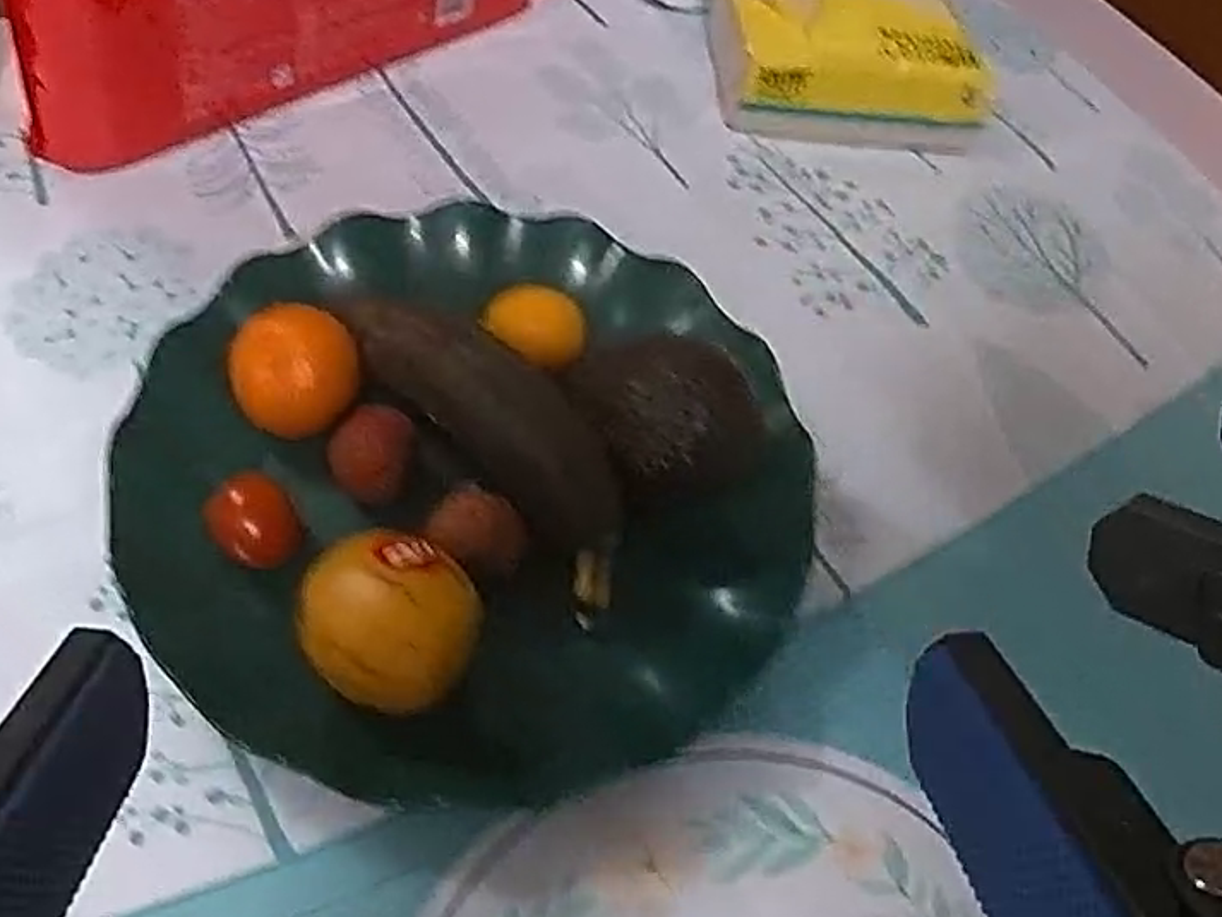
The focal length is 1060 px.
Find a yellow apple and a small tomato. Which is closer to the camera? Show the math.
Yellow apple: at (389, 619), depth ~ 28.3 cm
Small tomato: at (252, 521), depth ~ 33.2 cm
Comparison: 28.3 < 33.2
Closer: yellow apple
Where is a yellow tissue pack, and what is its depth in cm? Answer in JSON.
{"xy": [857, 41], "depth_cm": 47.8}
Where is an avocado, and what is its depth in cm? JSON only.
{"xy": [669, 410], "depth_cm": 33.3}
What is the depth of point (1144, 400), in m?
0.42
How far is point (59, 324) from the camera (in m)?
0.41
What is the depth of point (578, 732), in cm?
30.4
